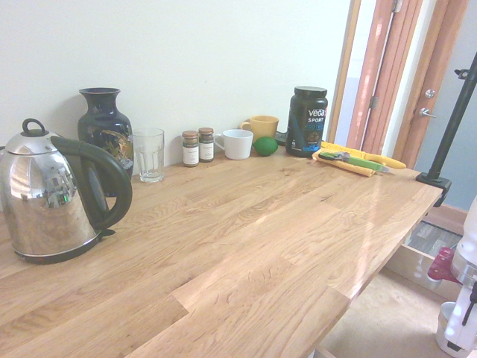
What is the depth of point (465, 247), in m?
0.47
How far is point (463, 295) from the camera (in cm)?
46.3
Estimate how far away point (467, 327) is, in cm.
43.7
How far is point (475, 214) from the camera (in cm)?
44.1
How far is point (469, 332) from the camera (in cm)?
43.6
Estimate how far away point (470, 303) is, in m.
0.43
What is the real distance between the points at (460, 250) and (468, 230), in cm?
4.4
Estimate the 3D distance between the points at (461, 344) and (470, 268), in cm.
11.8
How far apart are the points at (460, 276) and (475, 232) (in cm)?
8.7
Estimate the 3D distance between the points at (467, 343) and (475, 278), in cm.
9.8
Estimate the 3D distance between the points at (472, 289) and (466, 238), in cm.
8.0
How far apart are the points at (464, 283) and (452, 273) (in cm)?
2.6
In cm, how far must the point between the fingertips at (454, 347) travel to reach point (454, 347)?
1.1
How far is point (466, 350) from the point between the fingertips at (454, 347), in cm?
14.8
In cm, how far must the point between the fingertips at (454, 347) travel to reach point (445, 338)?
14.9
